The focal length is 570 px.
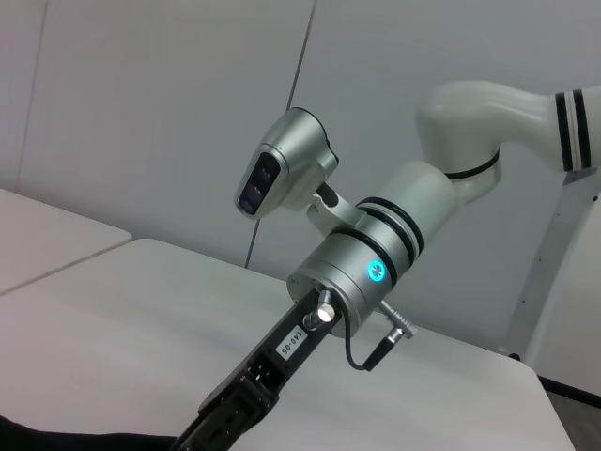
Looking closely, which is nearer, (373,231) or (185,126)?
(373,231)

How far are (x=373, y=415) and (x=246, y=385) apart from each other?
0.23m

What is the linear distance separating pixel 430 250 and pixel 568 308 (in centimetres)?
205.4

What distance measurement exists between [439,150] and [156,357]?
308mm

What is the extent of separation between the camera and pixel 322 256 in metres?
0.40

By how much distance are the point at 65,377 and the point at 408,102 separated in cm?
53.9

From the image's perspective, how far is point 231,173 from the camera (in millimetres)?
829

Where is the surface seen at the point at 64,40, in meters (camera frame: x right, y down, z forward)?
(-0.331, -0.271, 0.833)

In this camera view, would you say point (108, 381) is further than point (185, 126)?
No

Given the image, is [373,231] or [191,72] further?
[191,72]

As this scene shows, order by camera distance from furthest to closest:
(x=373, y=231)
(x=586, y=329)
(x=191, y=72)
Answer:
(x=586, y=329)
(x=191, y=72)
(x=373, y=231)

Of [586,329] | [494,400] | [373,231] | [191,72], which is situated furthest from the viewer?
[586,329]

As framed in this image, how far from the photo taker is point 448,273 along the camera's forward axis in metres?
0.80

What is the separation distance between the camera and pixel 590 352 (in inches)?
101.41

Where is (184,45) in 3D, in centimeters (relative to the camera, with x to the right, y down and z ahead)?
(-15.3, -25.6, 80.5)

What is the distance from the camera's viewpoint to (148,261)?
0.75 metres

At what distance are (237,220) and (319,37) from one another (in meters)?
0.28

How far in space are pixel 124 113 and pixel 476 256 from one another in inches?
21.30

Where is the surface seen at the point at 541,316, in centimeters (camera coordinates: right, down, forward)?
(83.5, 29.6, 195.0)

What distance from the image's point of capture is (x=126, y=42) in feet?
2.69

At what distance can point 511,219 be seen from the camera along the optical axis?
0.77 m

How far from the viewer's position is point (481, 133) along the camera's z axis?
458 mm

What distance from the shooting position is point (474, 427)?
556 millimetres
